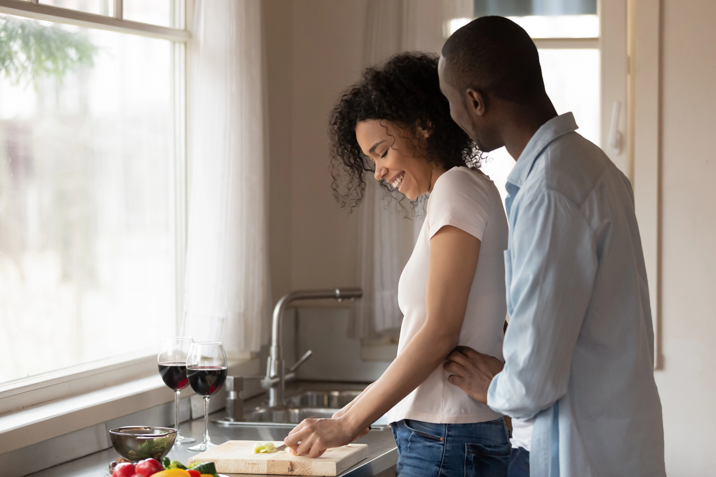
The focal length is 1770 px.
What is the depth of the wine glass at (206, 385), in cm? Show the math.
Edges: (206, 342), (206, 450)
Actual span ≈ 23.5 cm
Apparent span = 450 - 342 = 108 px
Distance = focal length * actual span / apparent span = 1770 * 23.5 / 108 = 385.1 cm
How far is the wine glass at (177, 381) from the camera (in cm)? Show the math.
Edges: (174, 337), (177, 443)
Actual span ≈ 23.4 cm
Apparent span = sqrt((177 - 174)^2 + (443 - 337)^2) = 106 px
Distance = focal length * actual span / apparent span = 1770 * 23.4 / 106 = 390.7 cm
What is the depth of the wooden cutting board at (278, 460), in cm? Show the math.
Edges: (194, 455), (361, 460)
Actual span ≈ 34.0 cm
Apparent span = sqrt((361 - 194)^2 + (460 - 455)^2) = 167 px
Distance = focal length * actual span / apparent span = 1770 * 34.0 / 167 = 360.4 cm
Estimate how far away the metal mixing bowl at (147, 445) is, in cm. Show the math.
Edges: (109, 434), (176, 434)
Actual span ≈ 13.4 cm
Apparent span = 176 - 109 = 67 px
Distance = focal length * actual span / apparent span = 1770 * 13.4 / 67 = 354.0 cm
